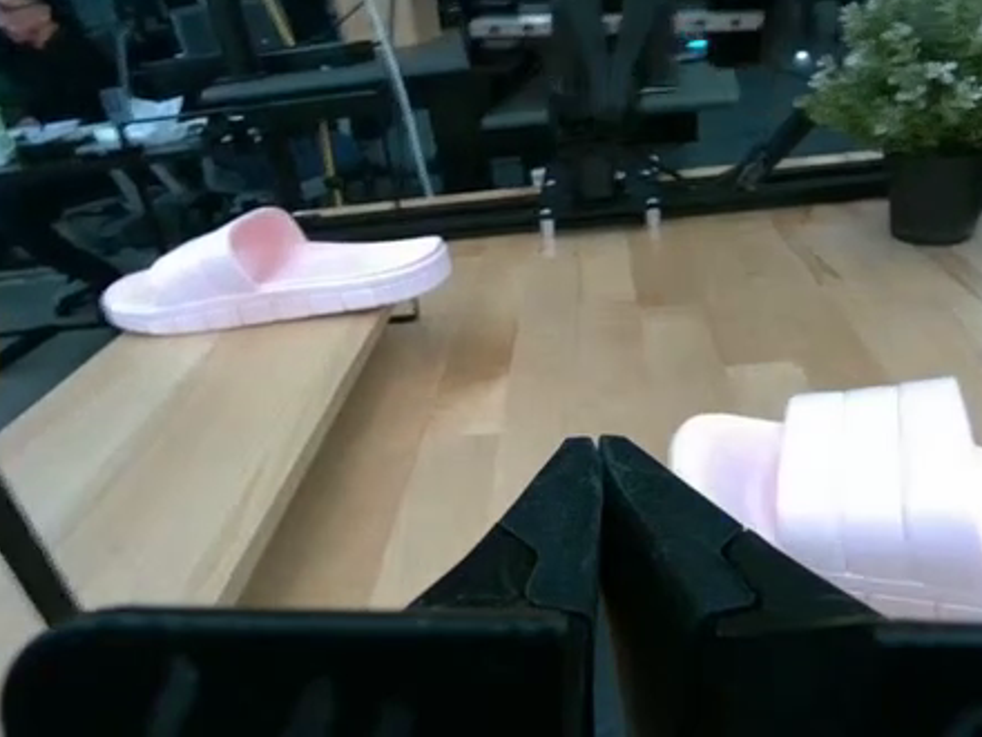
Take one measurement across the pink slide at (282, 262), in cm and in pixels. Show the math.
Actual span ≈ 25.5 cm
Endpoints: (110, 286), (442, 241)
Span in pixels = sqrt((442 - 110)^2 + (286 - 241)^2) = 335 px
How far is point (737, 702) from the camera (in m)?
0.052
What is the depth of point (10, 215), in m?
2.377
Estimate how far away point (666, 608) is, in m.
0.067
